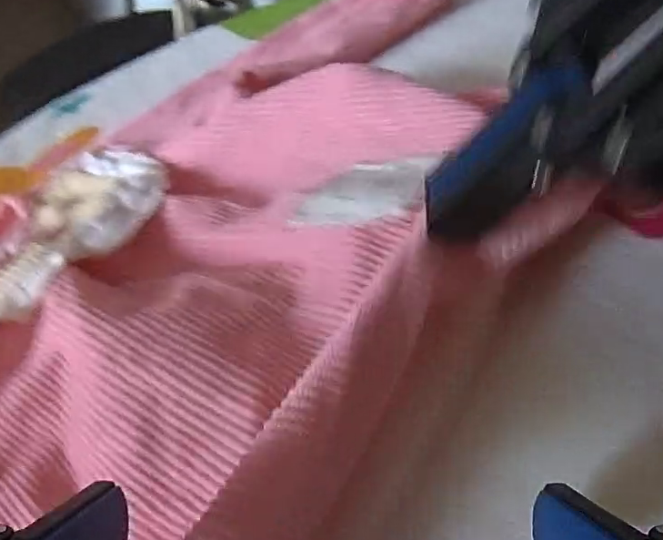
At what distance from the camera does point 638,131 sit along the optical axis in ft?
0.360

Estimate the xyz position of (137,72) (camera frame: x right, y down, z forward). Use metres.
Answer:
(-0.169, -0.176, 0.567)

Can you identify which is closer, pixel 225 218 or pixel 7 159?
pixel 225 218

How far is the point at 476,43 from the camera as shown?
36.5cm

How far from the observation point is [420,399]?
0.627ft

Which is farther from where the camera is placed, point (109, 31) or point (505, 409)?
point (109, 31)

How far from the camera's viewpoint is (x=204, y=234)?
0.267 metres

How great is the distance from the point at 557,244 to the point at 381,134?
3.33 inches

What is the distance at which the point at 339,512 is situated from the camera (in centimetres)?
17.4

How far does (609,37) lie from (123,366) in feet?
0.547

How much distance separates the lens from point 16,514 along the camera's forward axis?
0.632 ft

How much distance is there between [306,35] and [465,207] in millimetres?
282

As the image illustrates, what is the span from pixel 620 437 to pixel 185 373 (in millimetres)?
125

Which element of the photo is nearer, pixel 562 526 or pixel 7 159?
pixel 562 526

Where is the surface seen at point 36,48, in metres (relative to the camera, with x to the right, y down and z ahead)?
(-0.846, -0.653, 1.769)

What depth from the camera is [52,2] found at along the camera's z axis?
174.0 cm

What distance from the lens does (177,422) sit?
189 mm
